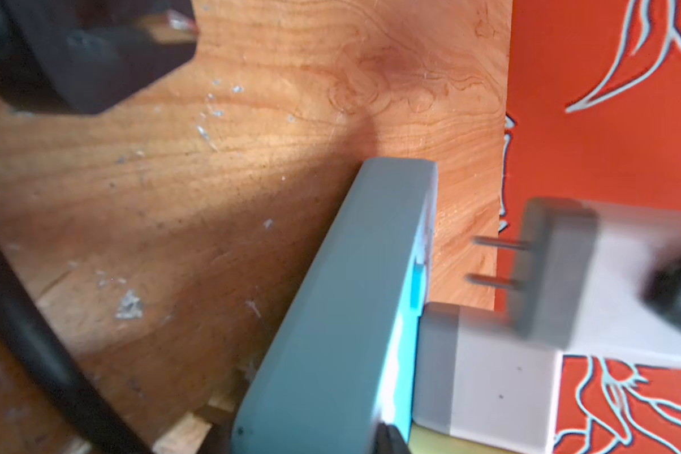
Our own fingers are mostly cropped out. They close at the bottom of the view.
The camera is separated from the white-and-grey adapter by 14.1 cm.
The lateral correction needed for the white-and-grey adapter is to the right.
